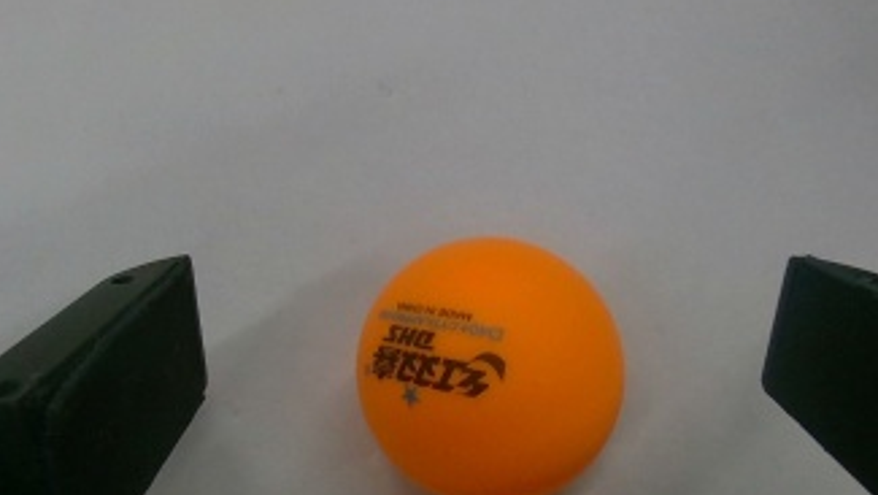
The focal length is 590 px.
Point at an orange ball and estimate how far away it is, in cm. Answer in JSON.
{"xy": [490, 358], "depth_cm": 7.2}
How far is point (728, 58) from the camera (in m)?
0.169
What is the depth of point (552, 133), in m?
0.144
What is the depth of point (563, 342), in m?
0.075
